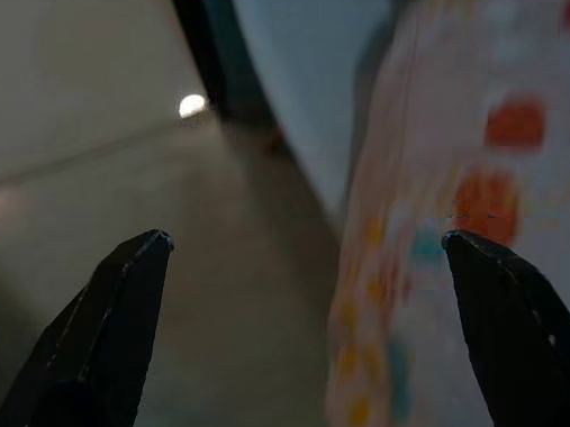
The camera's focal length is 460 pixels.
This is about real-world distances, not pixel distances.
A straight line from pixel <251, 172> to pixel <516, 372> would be 79.3 centimeters long.
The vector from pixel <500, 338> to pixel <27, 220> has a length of 92.1 centimeters.
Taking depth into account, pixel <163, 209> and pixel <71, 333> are 79.1 centimeters apart.
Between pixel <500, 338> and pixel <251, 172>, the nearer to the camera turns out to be pixel <500, 338>.
